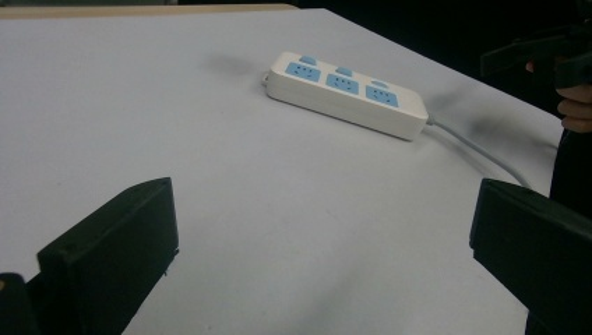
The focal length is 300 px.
Question: how far between the power strip at pixel [346, 92] and pixel [204, 90]
No need to be exact.
Answer: 0.14 m

Question: Report the depth value at pixel [319, 134]. No need to be exact.
Answer: 0.29 m

Question: Tell which is farther away: pixel [379, 71] or pixel [250, 251].
Answer: pixel [379, 71]

Question: Distance of the power strip at pixel [346, 92] from camera < 0.12 m? Yes or no?
Answer: no

